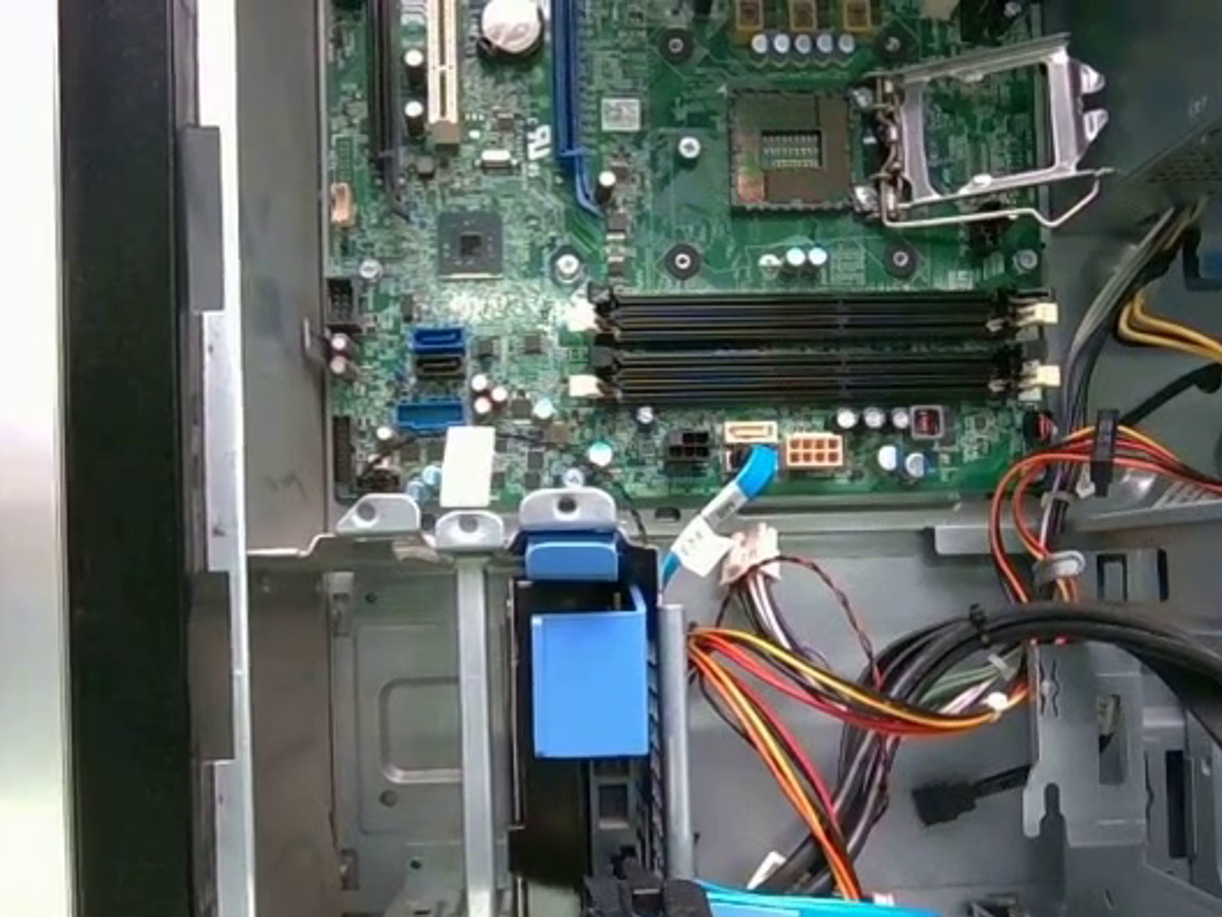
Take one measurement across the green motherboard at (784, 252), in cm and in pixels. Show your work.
True size ≈ 24.5 cm
Endpoints: (329, 252), (1042, 252)
Size in pixels = 1042 - 329 = 713 px
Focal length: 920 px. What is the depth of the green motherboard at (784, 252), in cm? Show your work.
Depth = focal length * true size / size in pixels = 920 * 24.5 / 713 = 31.6 cm
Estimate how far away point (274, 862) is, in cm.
23.7
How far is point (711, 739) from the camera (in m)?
0.322
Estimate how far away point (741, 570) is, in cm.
30.9
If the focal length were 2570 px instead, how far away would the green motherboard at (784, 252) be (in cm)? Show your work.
Depth = focal length * true size / size in pixels = 2570 * 24.5 / 713 = 88.3 cm
